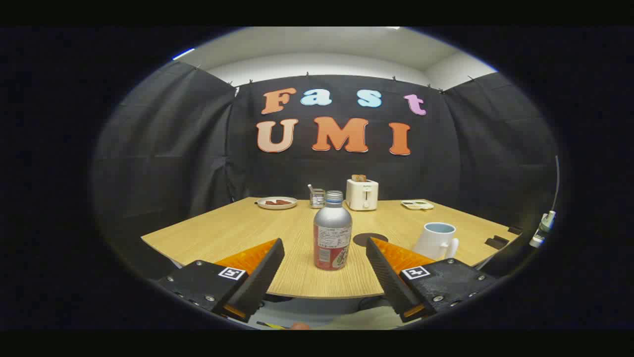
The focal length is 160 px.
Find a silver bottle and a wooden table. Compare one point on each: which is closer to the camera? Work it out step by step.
Silver bottle: pixel (332, 231), depth ≈ 22.5 cm
Wooden table: pixel (237, 230), depth ≈ 42.3 cm
Compare the depths: 22.5 < 42.3
Answer: silver bottle
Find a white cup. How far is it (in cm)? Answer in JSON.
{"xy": [437, 241], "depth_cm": 22.3}
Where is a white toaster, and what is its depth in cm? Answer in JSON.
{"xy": [362, 194], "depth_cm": 64.9}
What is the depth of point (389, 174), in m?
0.85
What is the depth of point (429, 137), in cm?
78.6
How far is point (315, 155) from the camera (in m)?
0.90
